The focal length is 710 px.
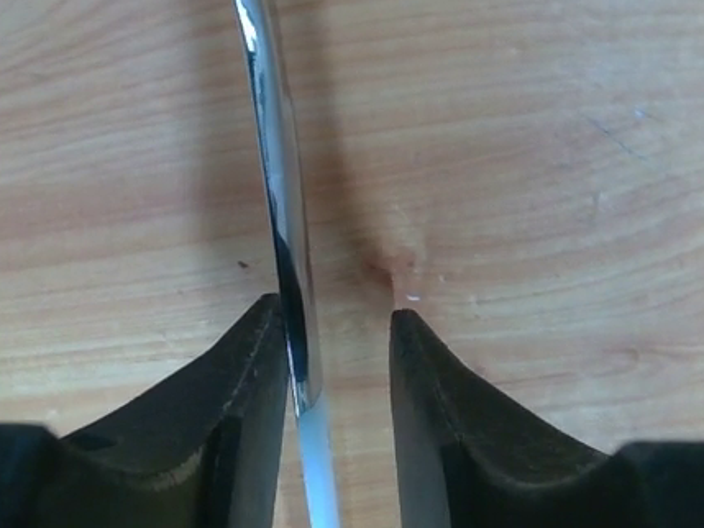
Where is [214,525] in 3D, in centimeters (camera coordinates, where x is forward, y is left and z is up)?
(6.8, 1.3, -2.5)

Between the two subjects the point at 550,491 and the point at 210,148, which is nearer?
the point at 550,491

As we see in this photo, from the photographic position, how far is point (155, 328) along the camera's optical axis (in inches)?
6.40

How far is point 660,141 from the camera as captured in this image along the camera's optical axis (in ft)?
0.457

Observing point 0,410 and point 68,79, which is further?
point 0,410

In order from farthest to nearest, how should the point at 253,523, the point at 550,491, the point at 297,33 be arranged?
the point at 297,33, the point at 253,523, the point at 550,491

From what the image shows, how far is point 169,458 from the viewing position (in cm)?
6.7

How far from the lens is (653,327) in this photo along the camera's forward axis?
0.533 feet

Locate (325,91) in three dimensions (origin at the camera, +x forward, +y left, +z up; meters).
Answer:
(0.134, 0.005, 0.033)

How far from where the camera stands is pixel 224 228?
149mm

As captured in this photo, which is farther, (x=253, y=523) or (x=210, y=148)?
(x=210, y=148)

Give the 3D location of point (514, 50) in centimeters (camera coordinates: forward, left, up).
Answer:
(13.0, -3.0, 4.0)

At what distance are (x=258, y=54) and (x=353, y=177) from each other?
31 mm

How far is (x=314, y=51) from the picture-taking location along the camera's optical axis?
0.426ft

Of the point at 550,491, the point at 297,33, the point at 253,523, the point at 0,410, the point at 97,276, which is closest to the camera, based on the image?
the point at 550,491

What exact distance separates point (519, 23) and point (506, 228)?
4.2 centimetres

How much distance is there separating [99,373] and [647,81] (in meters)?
0.136

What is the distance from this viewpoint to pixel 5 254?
0.500 feet

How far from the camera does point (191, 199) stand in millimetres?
145

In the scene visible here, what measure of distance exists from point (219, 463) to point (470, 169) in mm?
89

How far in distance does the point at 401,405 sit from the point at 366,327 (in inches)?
1.89

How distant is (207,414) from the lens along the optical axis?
85 mm

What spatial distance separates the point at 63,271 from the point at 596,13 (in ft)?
0.397
